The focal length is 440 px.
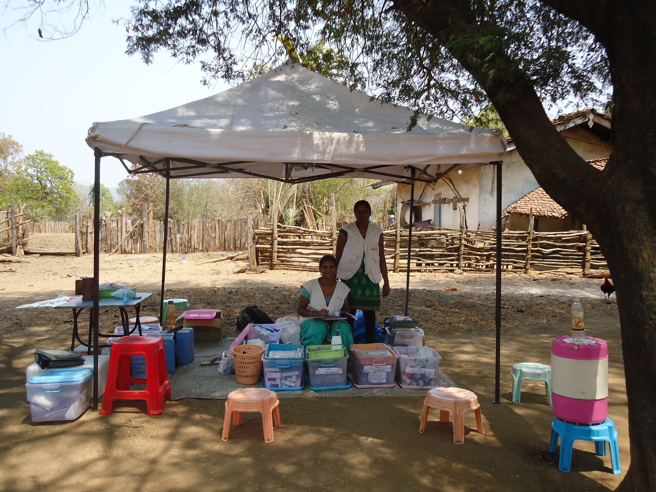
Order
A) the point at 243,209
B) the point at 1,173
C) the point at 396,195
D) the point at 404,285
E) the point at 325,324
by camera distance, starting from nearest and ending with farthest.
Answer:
the point at 325,324, the point at 404,285, the point at 396,195, the point at 243,209, the point at 1,173

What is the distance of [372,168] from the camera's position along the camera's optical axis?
4988mm

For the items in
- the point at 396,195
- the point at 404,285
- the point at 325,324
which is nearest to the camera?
the point at 325,324

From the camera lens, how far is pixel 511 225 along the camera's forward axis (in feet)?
53.1

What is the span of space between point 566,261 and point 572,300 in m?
5.19

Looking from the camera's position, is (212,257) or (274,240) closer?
(274,240)

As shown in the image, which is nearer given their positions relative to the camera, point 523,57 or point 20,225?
point 523,57

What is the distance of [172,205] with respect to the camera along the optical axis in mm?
29766

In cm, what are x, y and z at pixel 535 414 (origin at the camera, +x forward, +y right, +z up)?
(334, 159, -128)

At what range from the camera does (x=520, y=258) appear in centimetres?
1377

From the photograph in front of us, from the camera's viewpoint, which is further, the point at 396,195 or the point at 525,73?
the point at 396,195

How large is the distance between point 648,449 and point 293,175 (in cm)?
442

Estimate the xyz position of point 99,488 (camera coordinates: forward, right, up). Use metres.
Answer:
(2.29, -1.19, -1.27)

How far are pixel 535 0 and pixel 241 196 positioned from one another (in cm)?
2010

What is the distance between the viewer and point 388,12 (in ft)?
15.1

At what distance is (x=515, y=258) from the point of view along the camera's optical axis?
1379 centimetres

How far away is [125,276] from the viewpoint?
11.5 meters

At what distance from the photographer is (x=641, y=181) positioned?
6.61 feet

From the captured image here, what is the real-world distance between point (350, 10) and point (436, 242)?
33.2 feet

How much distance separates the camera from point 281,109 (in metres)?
3.75

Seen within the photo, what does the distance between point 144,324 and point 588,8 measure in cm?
479

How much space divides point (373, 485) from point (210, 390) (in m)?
1.83

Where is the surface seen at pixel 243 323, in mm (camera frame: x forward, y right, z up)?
(5121, -987, -904)
